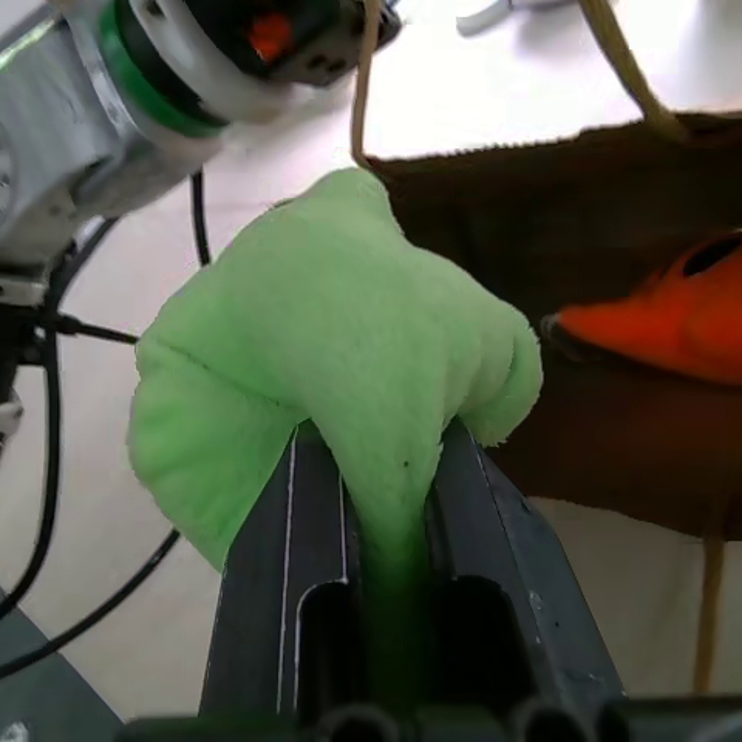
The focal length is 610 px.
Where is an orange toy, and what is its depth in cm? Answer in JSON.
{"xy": [731, 316], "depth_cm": 19.9}
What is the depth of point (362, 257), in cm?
7.9
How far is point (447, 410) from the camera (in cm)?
7.6
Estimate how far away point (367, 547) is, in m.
0.066
